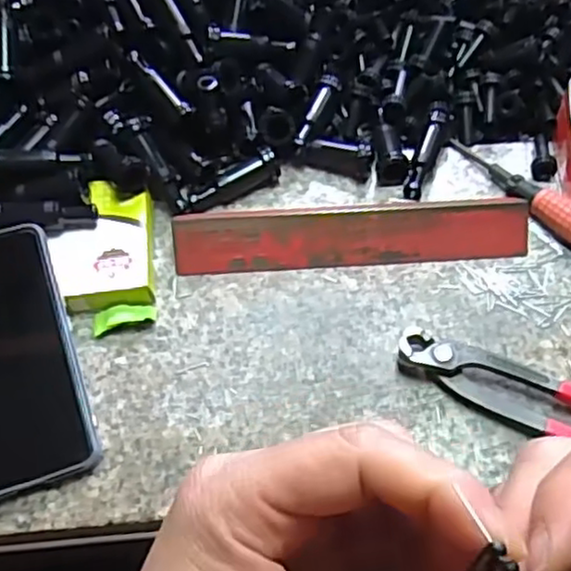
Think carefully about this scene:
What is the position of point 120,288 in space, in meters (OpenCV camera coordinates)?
(-0.102, 0.002, 0.433)

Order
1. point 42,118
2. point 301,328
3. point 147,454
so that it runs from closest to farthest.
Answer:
point 147,454 → point 301,328 → point 42,118

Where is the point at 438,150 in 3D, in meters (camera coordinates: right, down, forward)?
(0.110, -0.097, 0.495)

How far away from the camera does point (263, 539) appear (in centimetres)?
15.2

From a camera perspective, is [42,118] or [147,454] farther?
[42,118]

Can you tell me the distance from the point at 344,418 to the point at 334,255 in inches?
4.43

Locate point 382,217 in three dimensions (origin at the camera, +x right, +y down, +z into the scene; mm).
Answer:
(64, -44, 447)

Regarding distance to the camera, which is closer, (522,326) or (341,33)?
(522,326)

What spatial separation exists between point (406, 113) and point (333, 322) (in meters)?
0.183

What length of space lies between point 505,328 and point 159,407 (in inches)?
8.58

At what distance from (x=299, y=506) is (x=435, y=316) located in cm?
29.5

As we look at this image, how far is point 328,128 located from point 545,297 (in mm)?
207

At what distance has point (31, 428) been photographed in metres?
0.385

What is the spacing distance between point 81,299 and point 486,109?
1.047 feet

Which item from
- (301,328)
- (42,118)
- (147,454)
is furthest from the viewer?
(42,118)

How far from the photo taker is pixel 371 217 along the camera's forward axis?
0.448m

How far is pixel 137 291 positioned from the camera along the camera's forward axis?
1.437 ft

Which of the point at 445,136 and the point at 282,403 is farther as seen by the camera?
the point at 445,136

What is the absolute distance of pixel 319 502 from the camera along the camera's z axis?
15.2 cm

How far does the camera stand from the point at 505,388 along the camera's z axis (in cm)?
39.8

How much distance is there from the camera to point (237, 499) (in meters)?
0.153

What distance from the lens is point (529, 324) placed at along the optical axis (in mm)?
423

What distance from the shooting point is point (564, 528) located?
14.2cm
